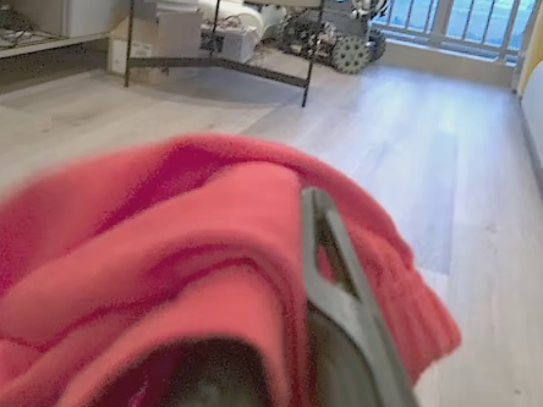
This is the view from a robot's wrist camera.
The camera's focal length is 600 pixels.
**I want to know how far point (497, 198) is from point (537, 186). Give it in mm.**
roughly 251 millimetres

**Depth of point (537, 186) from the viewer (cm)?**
199.7 centimetres from the camera.

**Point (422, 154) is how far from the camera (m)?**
Roughly 2.125 metres.

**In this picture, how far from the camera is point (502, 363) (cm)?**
111.4 centimetres from the camera.

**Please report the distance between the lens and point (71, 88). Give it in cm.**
Close to 220.4 centimetres.

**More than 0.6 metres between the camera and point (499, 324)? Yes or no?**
Yes.

